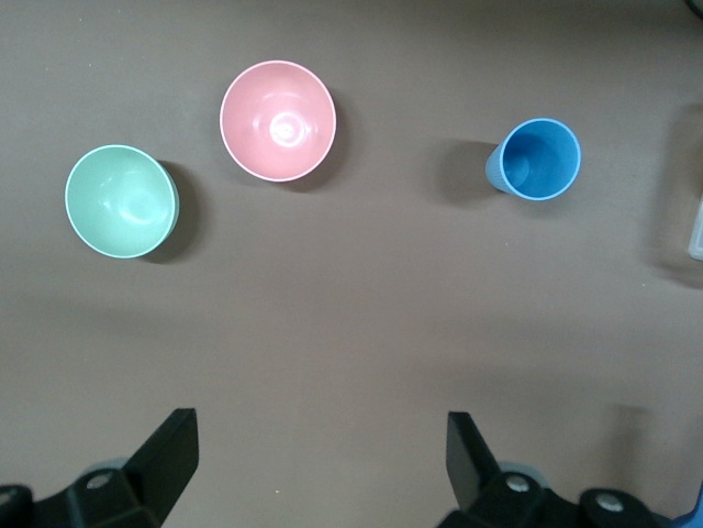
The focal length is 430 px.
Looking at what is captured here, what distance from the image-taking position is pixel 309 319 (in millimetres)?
562

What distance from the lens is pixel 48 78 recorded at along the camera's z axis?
0.54 meters

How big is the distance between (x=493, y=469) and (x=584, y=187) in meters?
0.51

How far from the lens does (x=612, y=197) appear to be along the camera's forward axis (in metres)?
0.53

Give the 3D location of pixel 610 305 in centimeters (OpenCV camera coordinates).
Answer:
(33.0, 5.1, 54.4)

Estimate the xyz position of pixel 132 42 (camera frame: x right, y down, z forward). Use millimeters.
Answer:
(-277, -279, 526)

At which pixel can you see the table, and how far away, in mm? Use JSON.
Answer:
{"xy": [320, 424], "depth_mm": 581}

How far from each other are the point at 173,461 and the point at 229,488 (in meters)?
0.55

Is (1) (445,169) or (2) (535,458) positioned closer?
(1) (445,169)

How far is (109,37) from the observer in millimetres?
526

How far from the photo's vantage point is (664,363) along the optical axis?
551 mm

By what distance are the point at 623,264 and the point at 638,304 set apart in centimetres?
5.6

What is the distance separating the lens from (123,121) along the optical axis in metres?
0.54

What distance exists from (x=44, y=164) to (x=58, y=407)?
1.099ft

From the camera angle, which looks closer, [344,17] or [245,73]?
[245,73]

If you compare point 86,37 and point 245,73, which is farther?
point 86,37

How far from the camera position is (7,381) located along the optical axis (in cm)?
59.1

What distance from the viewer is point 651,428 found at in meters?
0.56
